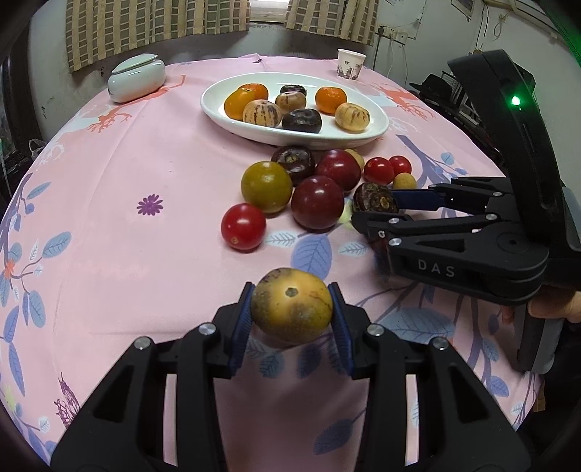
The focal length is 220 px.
> With the yellow-brown striped melon at 291,310 as zero, what's the depth of the paper cup at 350,64? In cm, please. Number only.
32.3
> whats closer to the camera point 187,275 or the white lidded ceramic jar at 136,78
point 187,275
> Tell me the distance from the camera to point 147,162. In cm, please. Number only.
19.6
> I need to know: is the white oval plate at 374,122 nearer the camera than point 376,314 is?
No.
> Depth to point 389,358, please. In cm, please. Number only.
6.0
